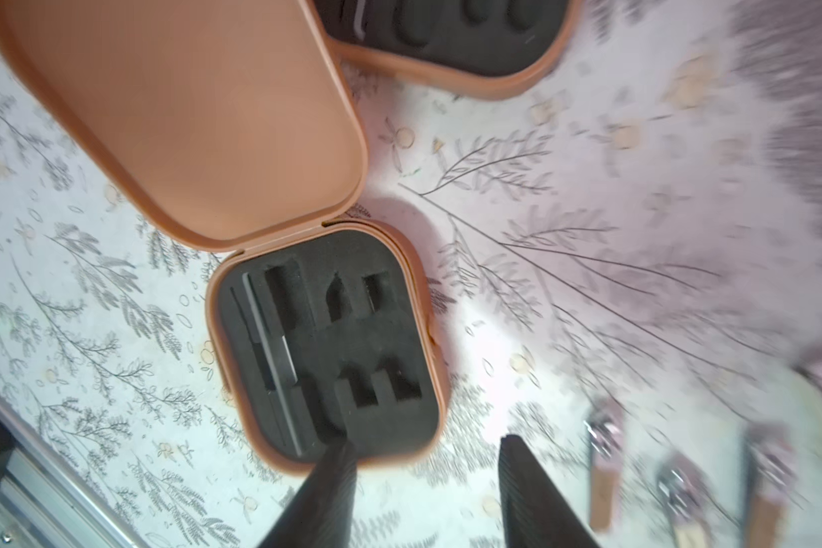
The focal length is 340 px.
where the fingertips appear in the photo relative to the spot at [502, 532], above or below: Above
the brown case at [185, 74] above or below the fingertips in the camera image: Above
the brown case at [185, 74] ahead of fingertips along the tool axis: 6.3 cm
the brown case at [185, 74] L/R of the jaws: Left
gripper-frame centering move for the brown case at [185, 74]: 8.0 cm to the left, 9.2 cm up
